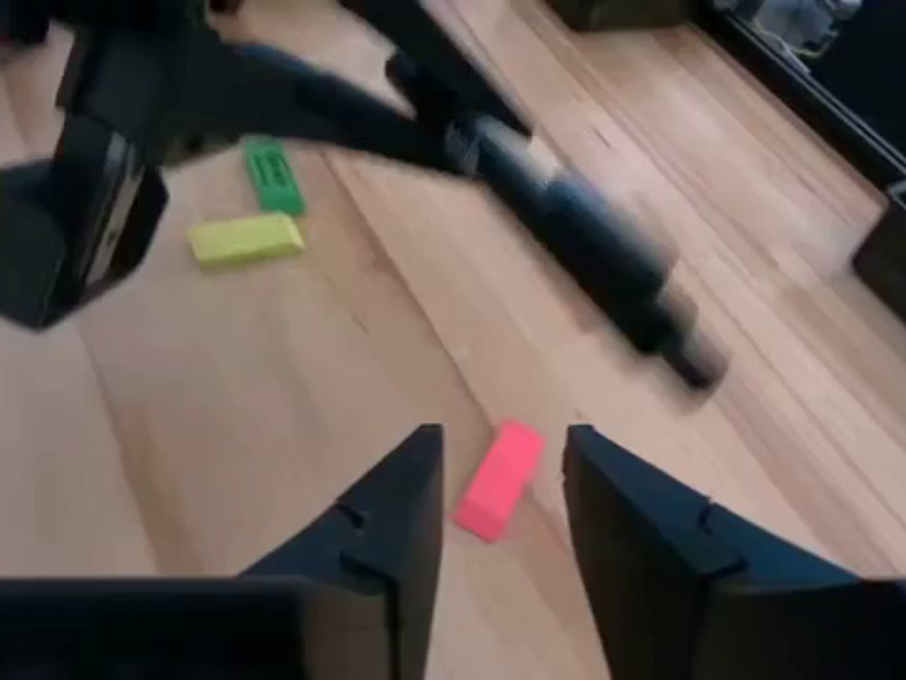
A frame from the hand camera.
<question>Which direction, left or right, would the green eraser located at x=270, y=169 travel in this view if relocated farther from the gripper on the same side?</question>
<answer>left</answer>
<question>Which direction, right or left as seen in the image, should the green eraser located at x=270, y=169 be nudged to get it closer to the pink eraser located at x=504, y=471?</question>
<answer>right</answer>
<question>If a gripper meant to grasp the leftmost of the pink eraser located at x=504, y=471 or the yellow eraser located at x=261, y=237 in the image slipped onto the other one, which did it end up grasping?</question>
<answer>the pink eraser</answer>
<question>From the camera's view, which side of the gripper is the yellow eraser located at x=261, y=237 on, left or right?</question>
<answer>left</answer>
